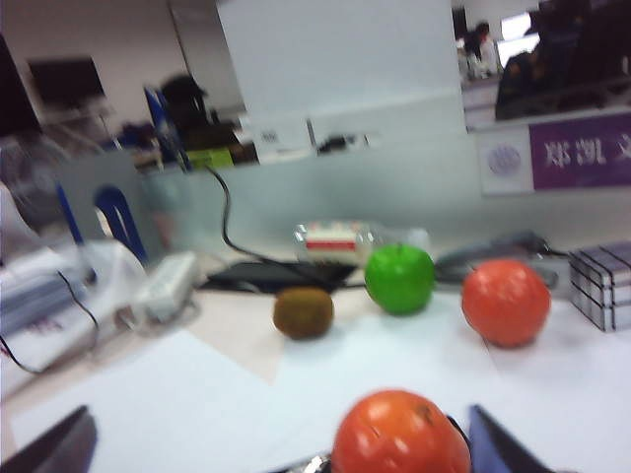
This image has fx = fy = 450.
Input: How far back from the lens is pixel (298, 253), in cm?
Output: Roughly 71.5 cm.
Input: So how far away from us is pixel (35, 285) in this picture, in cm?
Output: Roughly 67.4 cm.
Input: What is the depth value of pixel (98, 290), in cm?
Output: Roughly 69.8 cm.
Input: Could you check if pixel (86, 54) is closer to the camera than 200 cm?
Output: Nope.
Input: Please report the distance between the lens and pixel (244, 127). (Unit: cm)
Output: Roughly 116.3 cm.
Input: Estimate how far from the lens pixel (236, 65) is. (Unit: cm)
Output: Roughly 101.0 cm.
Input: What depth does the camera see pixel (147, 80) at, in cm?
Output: Roughly 473.2 cm.
